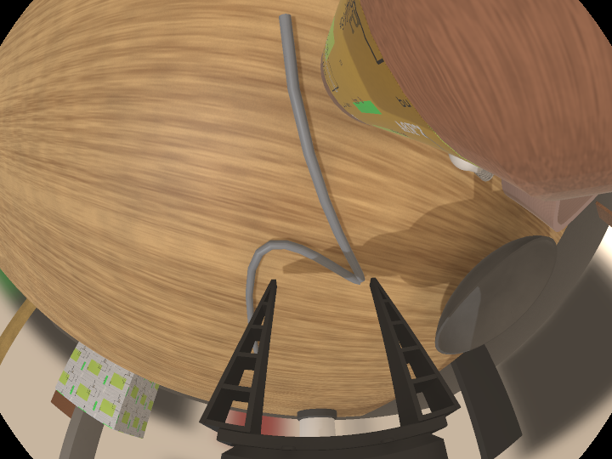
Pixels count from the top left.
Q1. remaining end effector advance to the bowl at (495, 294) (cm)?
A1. 1.2

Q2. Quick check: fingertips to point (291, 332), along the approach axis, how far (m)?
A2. 0.015

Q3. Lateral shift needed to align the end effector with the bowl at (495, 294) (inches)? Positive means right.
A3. 7.9

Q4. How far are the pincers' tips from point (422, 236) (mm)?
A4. 76

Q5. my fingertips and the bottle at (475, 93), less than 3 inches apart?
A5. no

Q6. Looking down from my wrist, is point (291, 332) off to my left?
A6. yes

